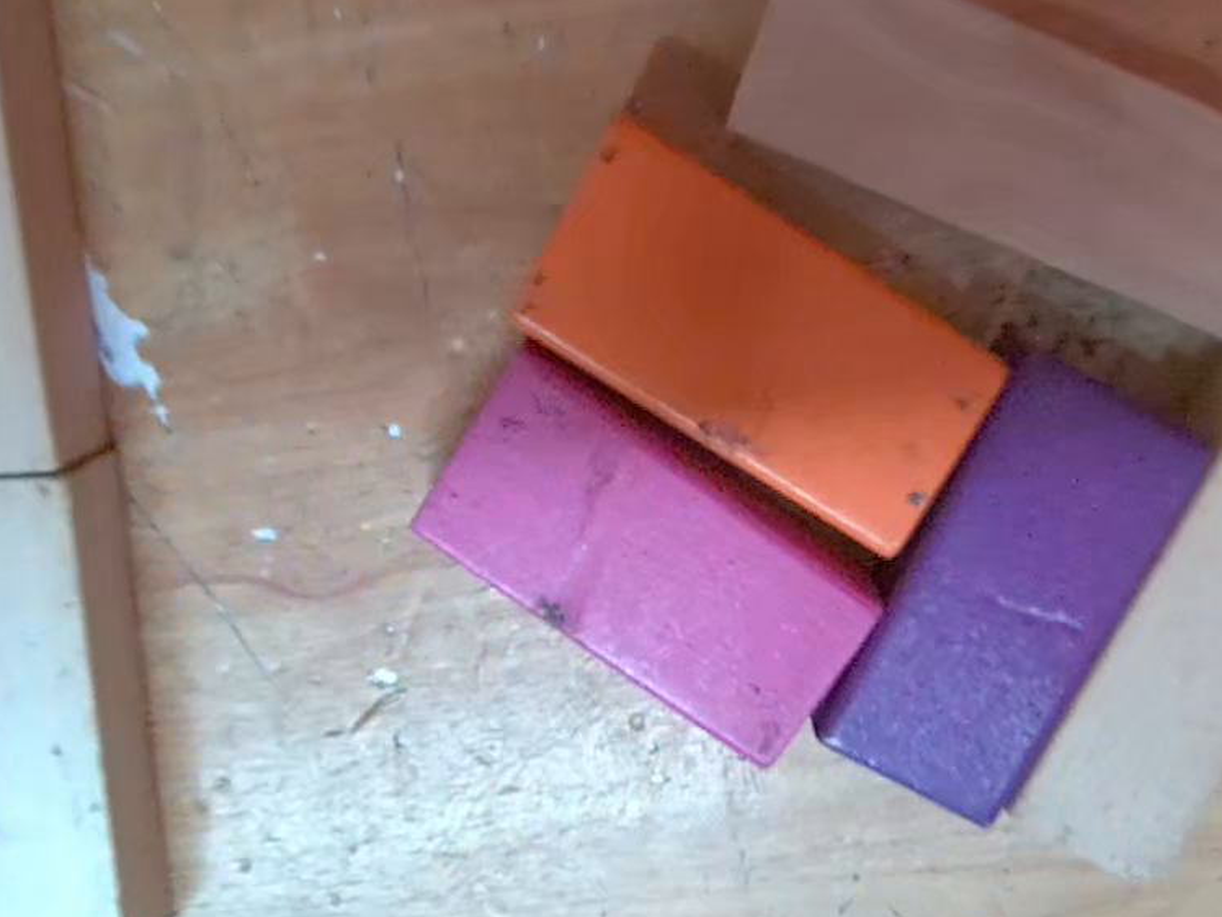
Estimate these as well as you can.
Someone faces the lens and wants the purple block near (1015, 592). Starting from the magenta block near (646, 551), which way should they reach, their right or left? Left.
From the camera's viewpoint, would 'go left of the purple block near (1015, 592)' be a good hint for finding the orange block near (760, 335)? Yes.
